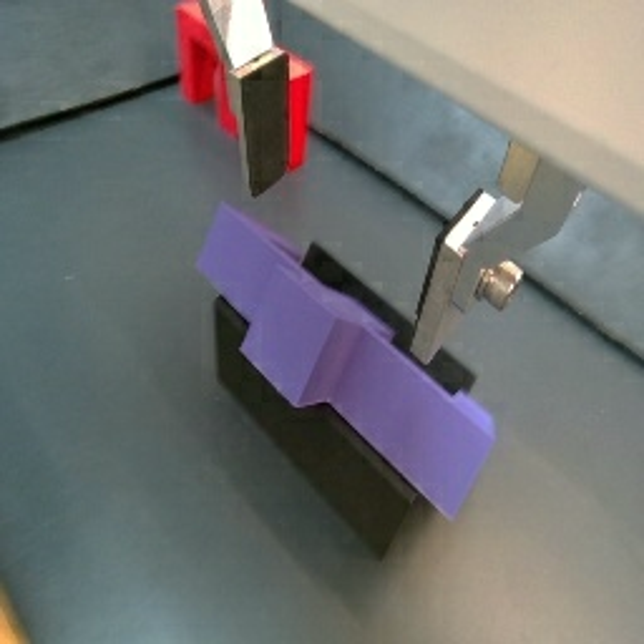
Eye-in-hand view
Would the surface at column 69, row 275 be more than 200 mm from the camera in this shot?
Yes.
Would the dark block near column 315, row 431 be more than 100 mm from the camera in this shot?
Yes.
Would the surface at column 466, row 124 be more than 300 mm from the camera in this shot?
Yes.
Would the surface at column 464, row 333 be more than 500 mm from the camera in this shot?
No.
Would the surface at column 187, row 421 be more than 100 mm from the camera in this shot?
Yes.
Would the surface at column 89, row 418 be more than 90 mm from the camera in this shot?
Yes.
